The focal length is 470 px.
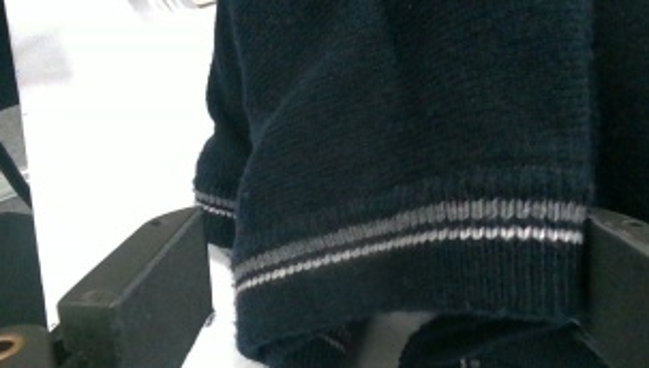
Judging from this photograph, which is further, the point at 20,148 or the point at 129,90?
the point at 20,148

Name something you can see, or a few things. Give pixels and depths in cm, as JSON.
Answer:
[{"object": "dark navy sweater", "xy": [448, 110], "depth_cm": 10.2}]

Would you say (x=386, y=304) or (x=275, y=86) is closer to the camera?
(x=386, y=304)

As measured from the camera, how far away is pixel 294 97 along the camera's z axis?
0.413 ft

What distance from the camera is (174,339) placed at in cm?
8.5

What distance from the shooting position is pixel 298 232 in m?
0.122

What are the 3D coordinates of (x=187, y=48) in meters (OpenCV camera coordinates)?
(-0.088, -0.087, 0.306)

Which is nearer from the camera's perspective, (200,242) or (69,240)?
(200,242)

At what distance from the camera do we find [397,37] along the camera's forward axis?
111 millimetres

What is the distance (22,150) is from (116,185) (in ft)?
3.877

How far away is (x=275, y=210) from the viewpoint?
0.127 meters

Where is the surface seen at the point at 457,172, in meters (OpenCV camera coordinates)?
(0.029, -0.002, 0.100)

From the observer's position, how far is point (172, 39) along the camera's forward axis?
12.34 inches

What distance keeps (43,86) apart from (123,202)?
4.77 inches

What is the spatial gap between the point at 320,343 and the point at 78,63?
0.829 feet

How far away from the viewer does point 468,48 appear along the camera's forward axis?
10.0cm

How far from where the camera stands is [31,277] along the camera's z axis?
30.3 cm

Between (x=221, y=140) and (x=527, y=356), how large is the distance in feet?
0.422
